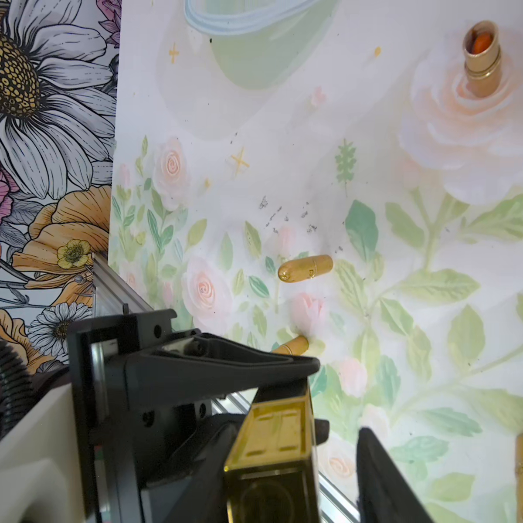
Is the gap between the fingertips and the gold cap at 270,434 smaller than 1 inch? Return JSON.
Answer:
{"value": true}
